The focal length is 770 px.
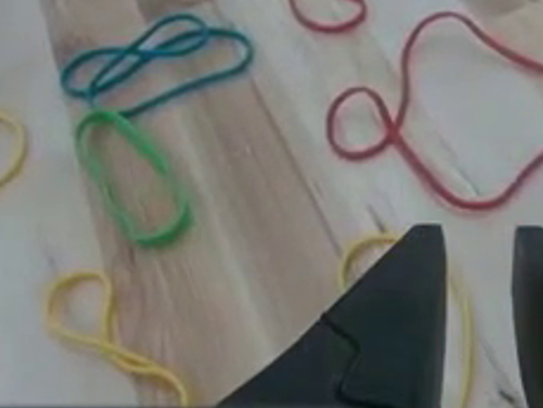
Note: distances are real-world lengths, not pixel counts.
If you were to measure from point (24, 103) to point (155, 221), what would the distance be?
99 mm

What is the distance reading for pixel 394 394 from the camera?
6.2cm

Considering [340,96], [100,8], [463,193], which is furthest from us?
[100,8]

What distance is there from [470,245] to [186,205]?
0.11m

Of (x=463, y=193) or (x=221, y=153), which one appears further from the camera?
(x=221, y=153)

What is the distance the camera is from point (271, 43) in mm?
341

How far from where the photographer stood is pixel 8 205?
0.32 metres

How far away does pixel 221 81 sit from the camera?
0.33 meters

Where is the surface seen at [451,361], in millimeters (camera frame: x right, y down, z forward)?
(56, 48, 237)

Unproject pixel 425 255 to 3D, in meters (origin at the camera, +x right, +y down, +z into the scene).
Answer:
(0.019, 0.006, 0.093)

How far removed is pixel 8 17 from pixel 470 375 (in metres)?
0.29

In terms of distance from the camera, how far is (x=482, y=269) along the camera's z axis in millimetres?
252

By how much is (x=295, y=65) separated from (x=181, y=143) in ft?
0.19

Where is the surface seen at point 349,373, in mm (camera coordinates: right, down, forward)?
(7, 14, 66)

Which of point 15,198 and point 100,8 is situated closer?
point 15,198

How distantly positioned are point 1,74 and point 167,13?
7.9cm

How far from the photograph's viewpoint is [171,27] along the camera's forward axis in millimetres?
364

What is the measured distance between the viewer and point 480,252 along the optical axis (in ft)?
0.84

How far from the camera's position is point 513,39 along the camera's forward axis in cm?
30.8

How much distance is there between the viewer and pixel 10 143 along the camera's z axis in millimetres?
341

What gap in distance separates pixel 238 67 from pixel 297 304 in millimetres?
120

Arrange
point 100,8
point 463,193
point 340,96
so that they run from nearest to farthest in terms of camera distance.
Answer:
point 463,193, point 340,96, point 100,8
